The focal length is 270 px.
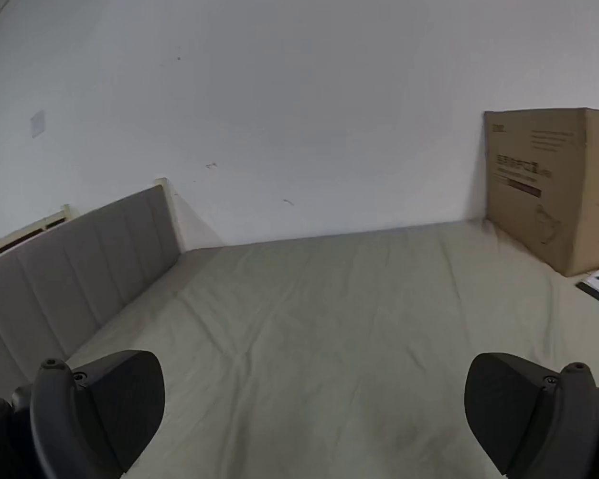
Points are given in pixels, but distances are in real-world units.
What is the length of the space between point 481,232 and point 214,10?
1528mm

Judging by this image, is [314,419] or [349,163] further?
[349,163]

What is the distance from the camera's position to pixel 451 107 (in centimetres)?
94.8

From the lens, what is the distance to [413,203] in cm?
112.4

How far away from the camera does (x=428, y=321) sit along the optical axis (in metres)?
0.57

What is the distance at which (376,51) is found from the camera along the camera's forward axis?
907mm

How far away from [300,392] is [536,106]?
4.918ft

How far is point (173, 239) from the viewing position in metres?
1.23

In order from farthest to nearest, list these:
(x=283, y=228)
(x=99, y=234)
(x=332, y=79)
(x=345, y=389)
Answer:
(x=283, y=228)
(x=332, y=79)
(x=99, y=234)
(x=345, y=389)

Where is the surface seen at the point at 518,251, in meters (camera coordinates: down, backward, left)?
(0.054, -0.744, -0.760)

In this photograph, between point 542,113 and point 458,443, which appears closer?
point 458,443

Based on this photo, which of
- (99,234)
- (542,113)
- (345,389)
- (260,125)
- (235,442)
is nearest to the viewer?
(235,442)

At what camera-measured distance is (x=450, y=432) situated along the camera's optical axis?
309 millimetres

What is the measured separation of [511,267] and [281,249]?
2.848 ft

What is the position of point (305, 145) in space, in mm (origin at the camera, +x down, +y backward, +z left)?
(-397, -1100, -25)

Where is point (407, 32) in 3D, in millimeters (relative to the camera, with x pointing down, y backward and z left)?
(-860, -849, -439)

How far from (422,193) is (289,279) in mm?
698

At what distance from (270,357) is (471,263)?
0.66m

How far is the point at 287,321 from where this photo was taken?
67.4 cm

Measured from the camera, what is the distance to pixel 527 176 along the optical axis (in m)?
0.71

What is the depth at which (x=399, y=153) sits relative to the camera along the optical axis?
1.06 m

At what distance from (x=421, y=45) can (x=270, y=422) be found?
133.5cm

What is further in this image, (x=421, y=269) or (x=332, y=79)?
(x=332, y=79)
